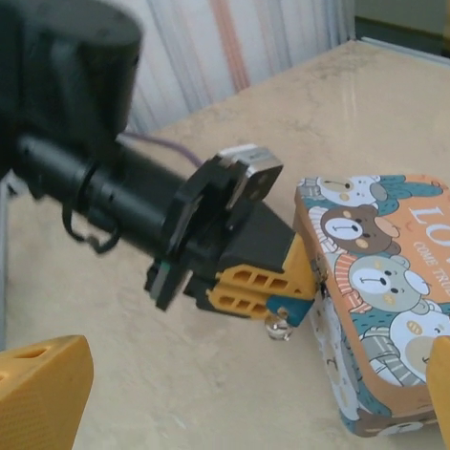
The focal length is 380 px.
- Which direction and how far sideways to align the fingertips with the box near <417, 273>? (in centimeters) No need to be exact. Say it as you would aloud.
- ten centimetres right
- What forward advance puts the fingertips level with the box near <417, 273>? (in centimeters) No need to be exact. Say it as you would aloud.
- thirteen centimetres
